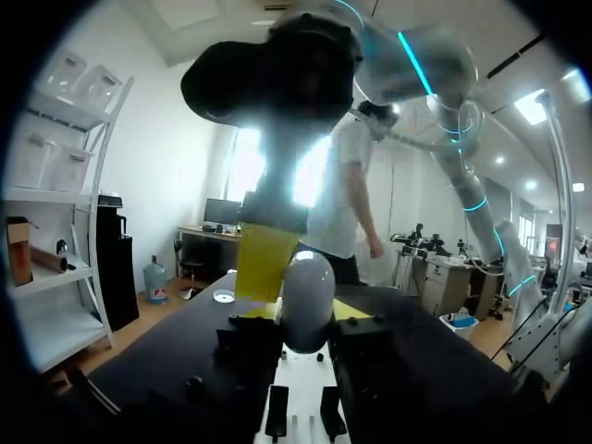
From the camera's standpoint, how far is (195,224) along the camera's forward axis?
2579mm

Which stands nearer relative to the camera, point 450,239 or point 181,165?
point 181,165

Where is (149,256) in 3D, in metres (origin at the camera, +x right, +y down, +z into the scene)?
(-1.725, 0.336, 1.635)

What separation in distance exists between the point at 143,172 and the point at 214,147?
1.563 m

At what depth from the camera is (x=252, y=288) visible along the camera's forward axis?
86mm

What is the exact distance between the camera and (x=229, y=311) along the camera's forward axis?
0.408 metres

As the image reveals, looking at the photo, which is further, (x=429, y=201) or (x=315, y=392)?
(x=429, y=201)

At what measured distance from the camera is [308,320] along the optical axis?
3.04 inches

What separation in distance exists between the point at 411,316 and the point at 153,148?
243.0 centimetres

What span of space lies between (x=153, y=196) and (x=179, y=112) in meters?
1.094

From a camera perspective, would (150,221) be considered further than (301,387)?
Yes

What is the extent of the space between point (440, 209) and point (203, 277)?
3.703m

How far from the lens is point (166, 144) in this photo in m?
1.676

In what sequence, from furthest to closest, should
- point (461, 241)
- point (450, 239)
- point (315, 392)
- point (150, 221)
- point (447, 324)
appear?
1. point (450, 239)
2. point (461, 241)
3. point (150, 221)
4. point (447, 324)
5. point (315, 392)

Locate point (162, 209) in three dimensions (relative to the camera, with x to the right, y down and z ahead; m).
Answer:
(-1.656, -0.196, 1.818)

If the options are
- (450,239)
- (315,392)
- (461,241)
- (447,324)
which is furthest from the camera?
(450,239)

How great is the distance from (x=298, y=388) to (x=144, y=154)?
7.268 ft

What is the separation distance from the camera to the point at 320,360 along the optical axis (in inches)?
10.31

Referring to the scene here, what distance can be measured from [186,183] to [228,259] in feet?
3.968

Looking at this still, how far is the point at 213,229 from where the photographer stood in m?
2.145

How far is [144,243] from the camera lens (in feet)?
5.097

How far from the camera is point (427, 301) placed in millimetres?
1550

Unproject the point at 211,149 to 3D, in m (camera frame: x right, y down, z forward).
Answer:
(-1.512, -1.246, 2.717)
